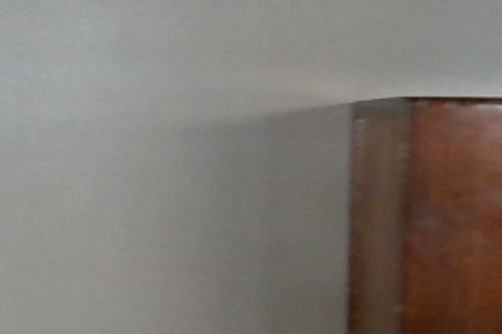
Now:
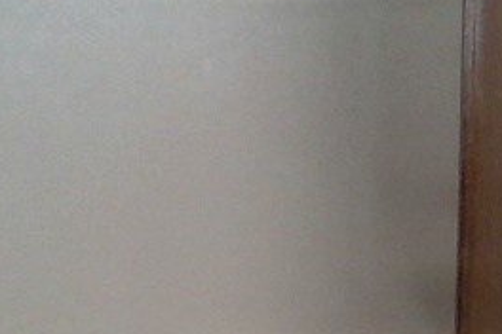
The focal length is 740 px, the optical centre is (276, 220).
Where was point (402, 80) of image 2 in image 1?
[286, 210]
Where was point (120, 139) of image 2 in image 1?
out of view
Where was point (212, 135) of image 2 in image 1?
[84, 262]
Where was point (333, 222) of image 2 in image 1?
out of view
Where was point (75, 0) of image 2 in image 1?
out of view
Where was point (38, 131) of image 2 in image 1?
out of view
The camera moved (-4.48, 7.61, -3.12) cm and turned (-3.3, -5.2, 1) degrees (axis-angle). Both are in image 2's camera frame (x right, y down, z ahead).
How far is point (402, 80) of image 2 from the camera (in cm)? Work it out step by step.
Match in image 1: (286, 210)
Lens distortion: small
Corrected for the turn = (286, 210) rotated by (3.3, 5.2, -1) degrees = (353, 166)
Parallax in y = 166 - 80 = 86 px
Pixels from centre = 166 - 220 = -54 px
Depth = (focal length × move down - pixels from centre × move ahead) / parallax = (740 × 7.61 - (-54) × (-3.12)) / 86 = (5631.4 - 168.48) / 86 = 5462.92 / 86 = 63.5 cm
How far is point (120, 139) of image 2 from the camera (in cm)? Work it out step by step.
Match in image 1: out of view, so can't triangulate
Depth by eye ≈ 65.2 cm
